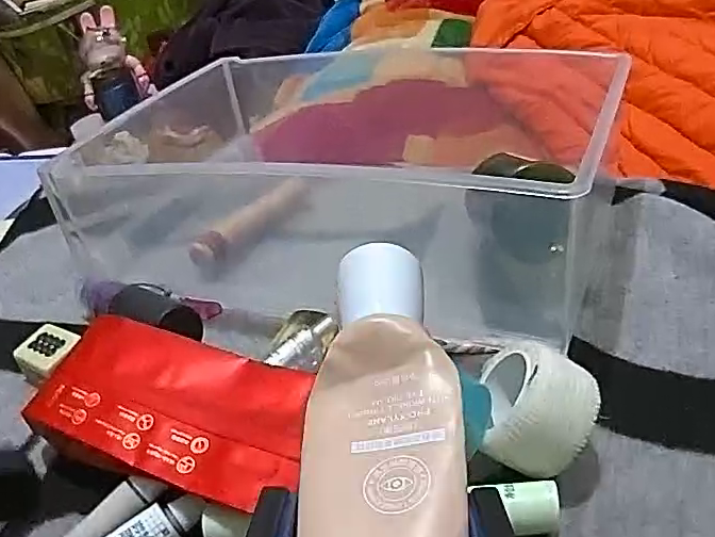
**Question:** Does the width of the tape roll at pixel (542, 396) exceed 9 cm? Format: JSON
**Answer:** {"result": false}

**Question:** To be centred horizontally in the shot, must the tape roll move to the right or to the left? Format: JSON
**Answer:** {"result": "left"}

